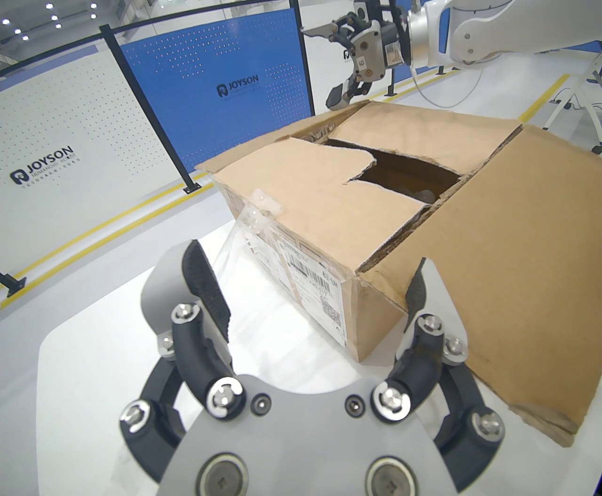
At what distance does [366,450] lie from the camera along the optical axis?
5.2 centimetres

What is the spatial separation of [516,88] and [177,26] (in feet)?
12.578

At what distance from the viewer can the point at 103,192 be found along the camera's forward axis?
161.6 cm

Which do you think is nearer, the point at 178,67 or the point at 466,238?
the point at 466,238

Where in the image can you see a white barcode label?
(312, 291)

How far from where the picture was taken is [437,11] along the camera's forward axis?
25.7 centimetres

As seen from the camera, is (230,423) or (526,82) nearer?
(230,423)

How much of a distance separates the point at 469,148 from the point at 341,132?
0.602 feet

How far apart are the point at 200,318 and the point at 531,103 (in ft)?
12.116

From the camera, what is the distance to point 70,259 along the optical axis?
5.001 feet

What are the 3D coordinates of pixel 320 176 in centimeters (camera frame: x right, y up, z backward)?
(1.4, 7.2, -22.6)

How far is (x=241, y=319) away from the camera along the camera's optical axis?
31.7 centimetres

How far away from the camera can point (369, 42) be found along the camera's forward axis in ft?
0.985

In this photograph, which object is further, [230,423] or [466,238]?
[466,238]

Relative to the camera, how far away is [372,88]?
2.815m

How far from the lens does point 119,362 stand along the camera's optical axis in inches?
11.78

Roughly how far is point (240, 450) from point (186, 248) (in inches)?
2.97

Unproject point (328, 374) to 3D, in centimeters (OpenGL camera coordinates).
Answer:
(2.3, -14.2, -24.9)
